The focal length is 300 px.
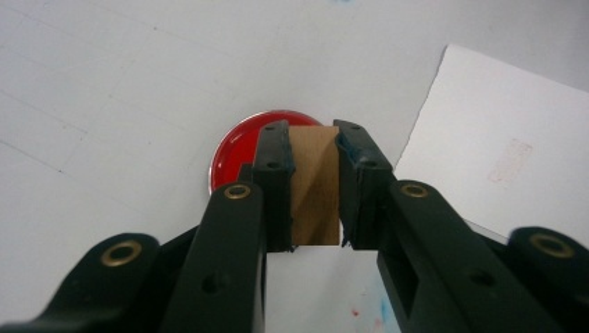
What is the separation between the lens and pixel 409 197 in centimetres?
7.1

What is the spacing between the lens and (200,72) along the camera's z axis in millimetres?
207

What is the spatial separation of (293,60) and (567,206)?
0.18 meters

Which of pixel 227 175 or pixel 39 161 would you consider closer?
pixel 227 175

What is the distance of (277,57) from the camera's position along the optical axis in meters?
0.20

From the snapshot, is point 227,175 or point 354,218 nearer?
point 354,218

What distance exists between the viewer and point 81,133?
0.664 ft

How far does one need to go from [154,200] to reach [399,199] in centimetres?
16.1

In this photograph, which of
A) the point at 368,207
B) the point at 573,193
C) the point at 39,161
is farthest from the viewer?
the point at 39,161

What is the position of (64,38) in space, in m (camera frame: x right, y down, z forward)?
(-0.171, -0.096, 0.223)

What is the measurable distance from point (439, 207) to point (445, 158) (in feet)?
0.41

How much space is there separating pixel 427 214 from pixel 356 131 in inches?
1.46

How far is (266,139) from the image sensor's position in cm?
8.9

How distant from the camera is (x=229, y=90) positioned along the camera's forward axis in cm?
20.2

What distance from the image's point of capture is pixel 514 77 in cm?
18.8

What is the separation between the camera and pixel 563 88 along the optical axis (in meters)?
0.18

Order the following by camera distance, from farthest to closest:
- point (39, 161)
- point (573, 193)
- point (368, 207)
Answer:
point (39, 161), point (573, 193), point (368, 207)

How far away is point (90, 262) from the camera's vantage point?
5.5 centimetres

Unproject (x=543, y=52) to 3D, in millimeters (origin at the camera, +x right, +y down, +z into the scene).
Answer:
(161, -73, 191)

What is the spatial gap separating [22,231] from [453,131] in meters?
0.28

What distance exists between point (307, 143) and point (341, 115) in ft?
0.34

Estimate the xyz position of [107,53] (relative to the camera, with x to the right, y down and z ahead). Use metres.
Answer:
(-0.135, -0.082, 0.217)

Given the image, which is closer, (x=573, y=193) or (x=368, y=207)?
(x=368, y=207)
